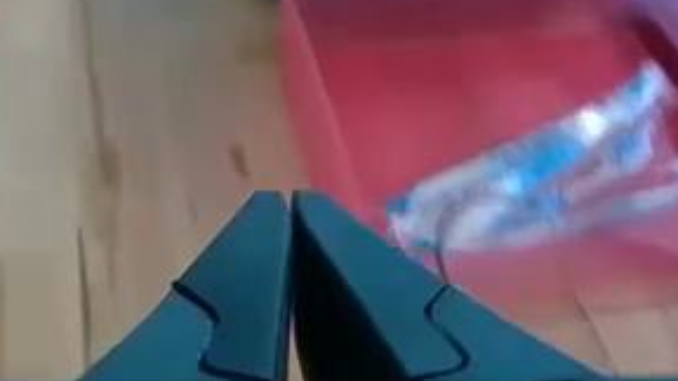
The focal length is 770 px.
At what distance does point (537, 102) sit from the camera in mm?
458

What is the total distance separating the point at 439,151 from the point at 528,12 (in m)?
0.121

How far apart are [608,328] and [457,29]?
191 mm

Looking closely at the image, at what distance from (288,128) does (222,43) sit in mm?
71

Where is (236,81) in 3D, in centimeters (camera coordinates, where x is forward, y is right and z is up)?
(42.4, -5.8, 6.1)

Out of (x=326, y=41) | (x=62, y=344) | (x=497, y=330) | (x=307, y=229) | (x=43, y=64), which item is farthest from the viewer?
(x=326, y=41)

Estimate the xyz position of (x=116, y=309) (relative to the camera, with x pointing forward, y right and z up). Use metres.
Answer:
(0.335, -0.098, -0.052)

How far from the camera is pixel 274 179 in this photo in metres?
0.391

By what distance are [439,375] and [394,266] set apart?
0.021 m

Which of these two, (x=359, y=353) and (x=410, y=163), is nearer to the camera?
(x=359, y=353)

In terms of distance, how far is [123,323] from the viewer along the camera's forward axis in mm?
332

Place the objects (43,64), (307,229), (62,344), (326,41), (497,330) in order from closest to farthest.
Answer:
(497,330), (307,229), (62,344), (43,64), (326,41)

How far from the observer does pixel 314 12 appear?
16.88 inches

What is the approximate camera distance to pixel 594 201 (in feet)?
1.345

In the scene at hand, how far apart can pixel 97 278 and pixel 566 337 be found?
21.3cm

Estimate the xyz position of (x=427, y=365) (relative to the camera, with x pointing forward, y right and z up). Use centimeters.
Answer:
(6.6, 0.7, -1.4)

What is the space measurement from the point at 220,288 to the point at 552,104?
16.12 inches

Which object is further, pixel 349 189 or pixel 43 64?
pixel 43 64

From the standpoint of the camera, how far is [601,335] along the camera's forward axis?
379 mm

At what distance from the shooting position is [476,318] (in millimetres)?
73

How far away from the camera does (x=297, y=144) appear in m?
0.407

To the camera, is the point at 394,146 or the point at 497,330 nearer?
the point at 497,330

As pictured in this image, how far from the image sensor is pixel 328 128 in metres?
0.332
